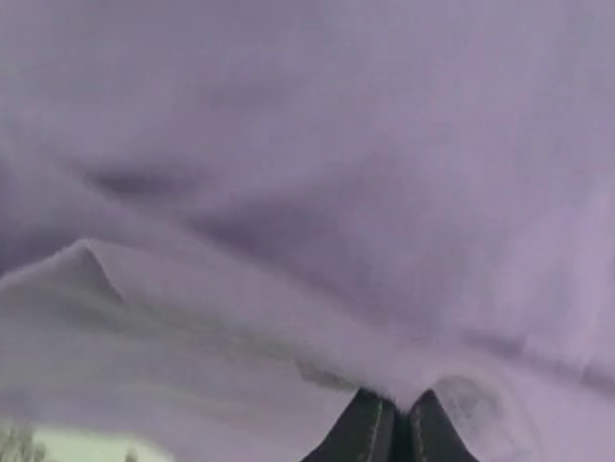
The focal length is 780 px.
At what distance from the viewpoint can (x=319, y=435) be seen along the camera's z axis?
0.244 meters

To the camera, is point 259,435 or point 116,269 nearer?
point 116,269

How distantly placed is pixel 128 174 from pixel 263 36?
0.171 feet

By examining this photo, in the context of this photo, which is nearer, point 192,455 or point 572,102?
point 572,102

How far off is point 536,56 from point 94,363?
0.153 meters

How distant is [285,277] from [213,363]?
0.108ft

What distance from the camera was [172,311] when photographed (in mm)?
220

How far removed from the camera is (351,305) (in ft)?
0.765

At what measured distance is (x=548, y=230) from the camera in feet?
0.738

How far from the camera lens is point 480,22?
0.691 feet

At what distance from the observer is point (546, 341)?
235mm

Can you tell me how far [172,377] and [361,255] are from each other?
0.067 metres

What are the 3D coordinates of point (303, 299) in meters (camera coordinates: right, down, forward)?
(-0.001, 0.020, 0.230)

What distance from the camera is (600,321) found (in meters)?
0.235

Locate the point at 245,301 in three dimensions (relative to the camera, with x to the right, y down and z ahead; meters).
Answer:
(-0.017, 0.020, 0.223)

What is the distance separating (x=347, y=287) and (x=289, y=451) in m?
0.060

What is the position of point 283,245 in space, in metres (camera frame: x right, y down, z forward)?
(-0.006, 0.005, 0.229)

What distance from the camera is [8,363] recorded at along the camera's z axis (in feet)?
0.767

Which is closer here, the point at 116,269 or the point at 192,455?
the point at 116,269

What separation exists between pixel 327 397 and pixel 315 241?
48 millimetres

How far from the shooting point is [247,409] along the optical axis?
0.791 ft
